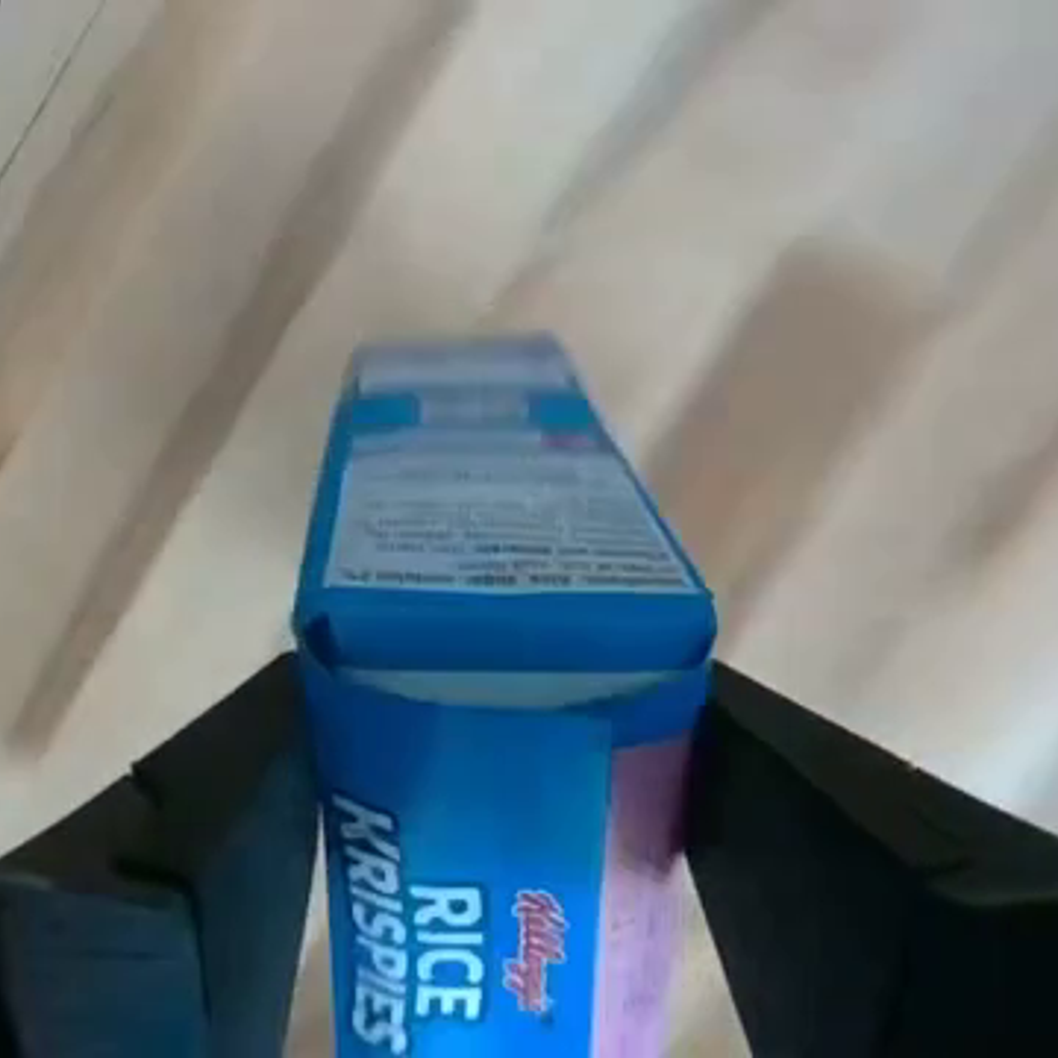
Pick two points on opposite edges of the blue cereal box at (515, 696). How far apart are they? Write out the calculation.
True span ≈ 3.7 cm
Edges: (307, 696), (706, 696)
Span in pixels = 706 - 307 = 399 px
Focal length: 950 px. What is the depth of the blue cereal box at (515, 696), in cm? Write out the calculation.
Depth = focal length * true span / span in pixels = 950 * 3.7 / 399 = 8.8 cm
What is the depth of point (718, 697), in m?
0.091
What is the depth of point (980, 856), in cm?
6.1
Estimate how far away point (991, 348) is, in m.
0.222
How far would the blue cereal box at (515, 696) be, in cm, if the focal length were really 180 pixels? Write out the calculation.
Depth = focal length * true span / span in pixels = 180 * 3.7 / 399 = 1.7 cm
